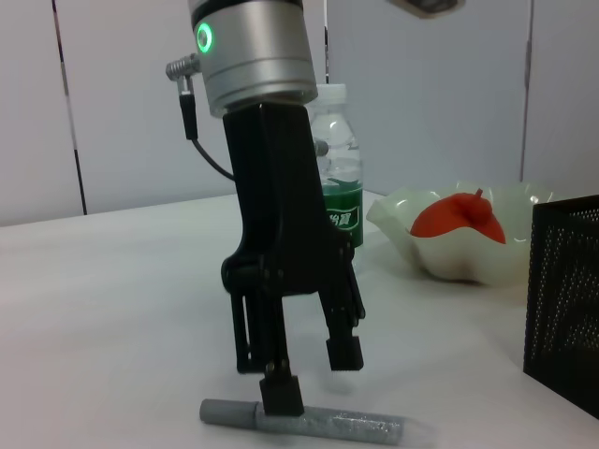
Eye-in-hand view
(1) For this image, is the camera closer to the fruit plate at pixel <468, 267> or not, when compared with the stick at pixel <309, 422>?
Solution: nope
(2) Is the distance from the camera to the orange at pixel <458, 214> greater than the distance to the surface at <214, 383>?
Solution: yep
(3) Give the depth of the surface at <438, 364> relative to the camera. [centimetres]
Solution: 37.5 centimetres
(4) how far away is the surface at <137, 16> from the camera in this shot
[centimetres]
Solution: 80.6 centimetres
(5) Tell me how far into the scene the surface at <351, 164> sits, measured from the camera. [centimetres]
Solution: 50.8 centimetres
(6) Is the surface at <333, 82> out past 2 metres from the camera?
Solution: nope
